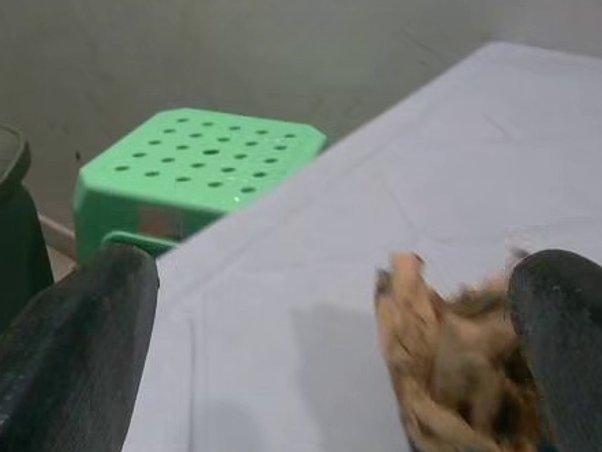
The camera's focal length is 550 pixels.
So how far away from us is point (231, 93) in this picture (mm)? Reply in plain English.
Approximately 901mm.
How far back from the lens is the crumpled brown paper near (456, 406) (mm)? Reply in plain English.
Approximately 152mm.
the camera and point (488, 261) less than 430mm apart?
yep
Identify whichever of point (426, 316) and point (156, 239) lies farther from the camera. Reply in plain English.
The farther one is point (156, 239).
Could you figure out which of point (288, 250) and point (508, 130) is farther away? Reply in plain English.
Point (508, 130), it's more distant.
Estimate how far from the lens point (33, 366) is. (Unit: mm) Reply in plain English.
Roughly 61mm from the viewpoint.
